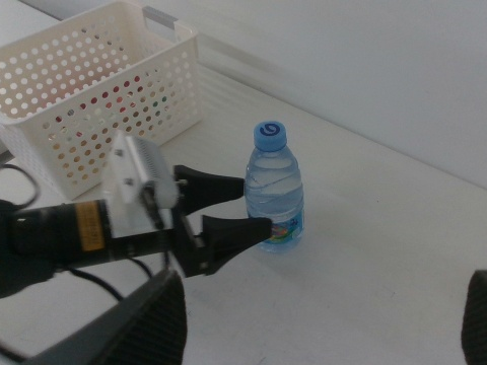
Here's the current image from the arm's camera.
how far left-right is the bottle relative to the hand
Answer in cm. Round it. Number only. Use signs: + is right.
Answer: -3
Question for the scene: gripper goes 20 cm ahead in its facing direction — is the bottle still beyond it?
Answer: yes
